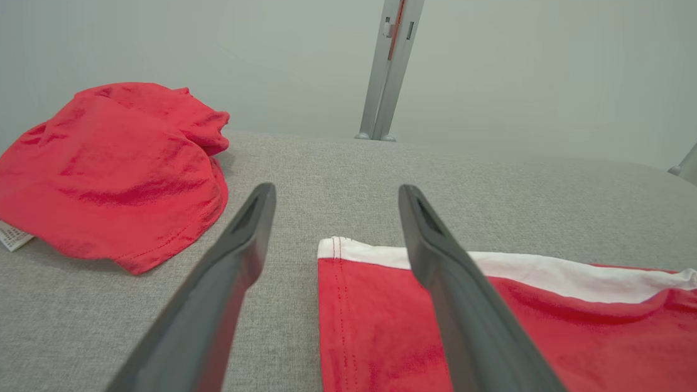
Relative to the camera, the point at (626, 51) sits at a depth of 0.717 m.
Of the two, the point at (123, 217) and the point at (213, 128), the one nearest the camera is the point at (123, 217).
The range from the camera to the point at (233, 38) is 0.585 m.
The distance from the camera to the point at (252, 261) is 0.083 m.
